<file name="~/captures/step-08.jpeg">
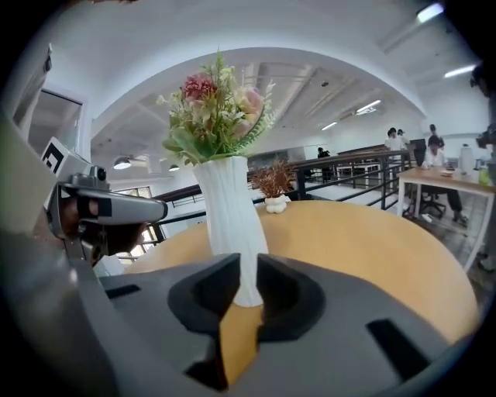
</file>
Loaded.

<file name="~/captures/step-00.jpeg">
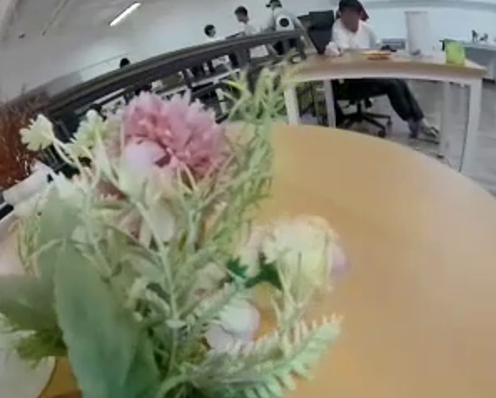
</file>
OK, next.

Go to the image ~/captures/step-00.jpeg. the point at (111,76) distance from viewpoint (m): 0.857
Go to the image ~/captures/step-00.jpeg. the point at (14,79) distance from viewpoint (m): 3.505
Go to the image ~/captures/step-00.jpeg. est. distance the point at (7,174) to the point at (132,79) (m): 0.744
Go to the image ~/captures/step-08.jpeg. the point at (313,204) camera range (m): 0.530
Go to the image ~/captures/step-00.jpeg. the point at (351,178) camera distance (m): 0.243
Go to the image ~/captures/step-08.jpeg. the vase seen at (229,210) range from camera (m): 0.126
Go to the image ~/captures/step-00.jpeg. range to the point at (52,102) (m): 0.650
